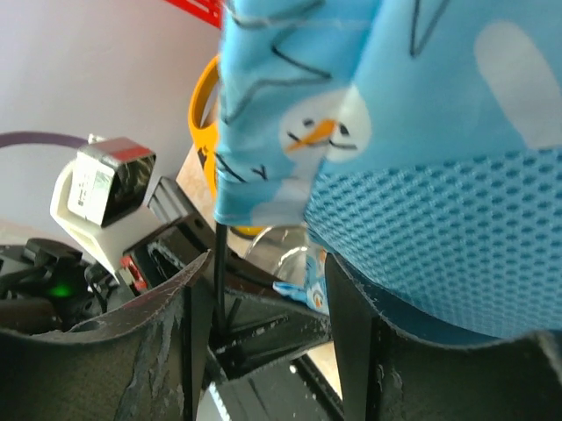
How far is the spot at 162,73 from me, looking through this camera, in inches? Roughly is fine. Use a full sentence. The camera sees the spot at 162,73 at a depth of 24 in.
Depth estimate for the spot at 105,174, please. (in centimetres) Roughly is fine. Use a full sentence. The z-distance from the camera to the spot at 105,174 is 18 cm.
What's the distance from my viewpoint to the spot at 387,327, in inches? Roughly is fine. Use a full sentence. The distance between the lens and the spot at 387,327 is 3 in.
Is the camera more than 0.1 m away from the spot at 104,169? yes
